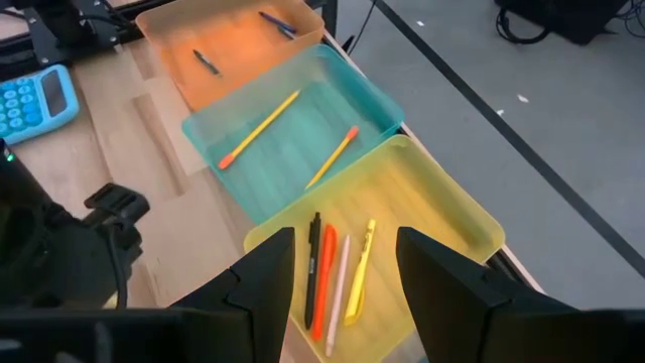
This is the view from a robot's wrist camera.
> If the photo were rotated 180 degrees, would the yellow pencil at (229, 157) be to the right or left of the white pencil at (346, 245)?
right
> With a horizontal ruler's zero at the left edge of the photo, which has the larger reading, the yellow pencil at (229, 157) or the orange pencil at (330, 232)?
the orange pencil
